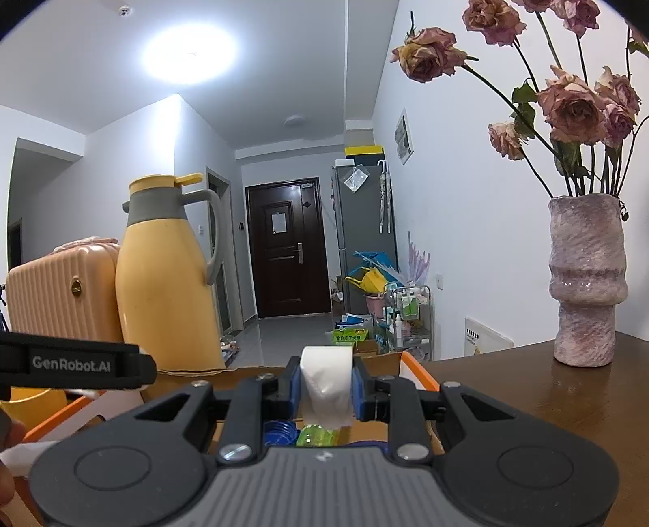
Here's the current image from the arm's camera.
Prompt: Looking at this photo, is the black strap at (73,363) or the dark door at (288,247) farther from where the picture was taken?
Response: The dark door.

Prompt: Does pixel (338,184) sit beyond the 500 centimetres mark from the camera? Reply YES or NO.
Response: NO.

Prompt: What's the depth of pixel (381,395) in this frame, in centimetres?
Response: Approx. 10.0 centimetres.

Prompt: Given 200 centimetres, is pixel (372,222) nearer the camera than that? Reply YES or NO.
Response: NO.

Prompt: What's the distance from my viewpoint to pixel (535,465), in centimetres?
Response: Approx. 4.3 centimetres.

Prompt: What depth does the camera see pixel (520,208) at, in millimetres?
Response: Approx. 783 millimetres.

